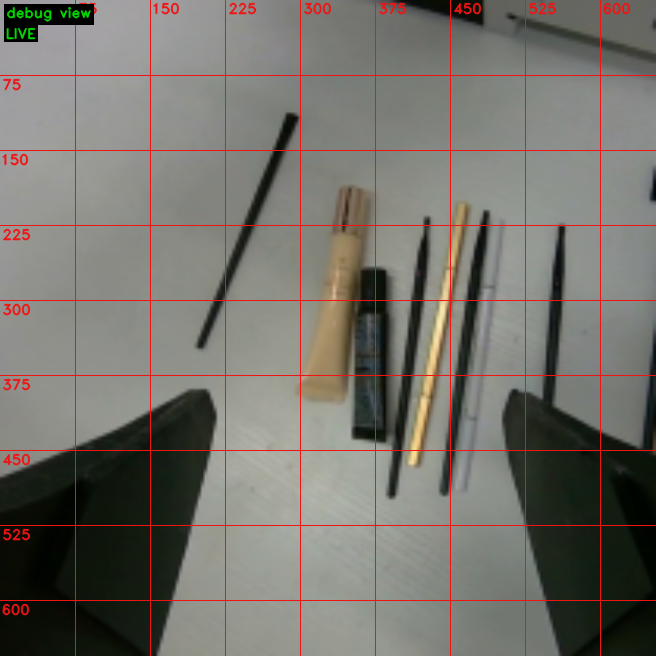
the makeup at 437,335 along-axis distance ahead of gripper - 11.3 centimeters
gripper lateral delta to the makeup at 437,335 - right 4.6 centimeters
